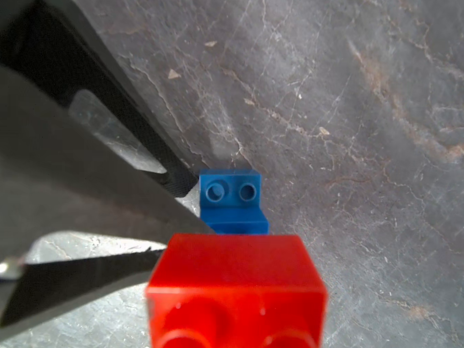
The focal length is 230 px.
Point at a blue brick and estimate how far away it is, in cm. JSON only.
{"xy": [232, 200], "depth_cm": 12.4}
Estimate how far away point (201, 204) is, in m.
0.122
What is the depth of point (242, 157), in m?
0.134
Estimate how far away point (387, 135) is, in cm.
14.0
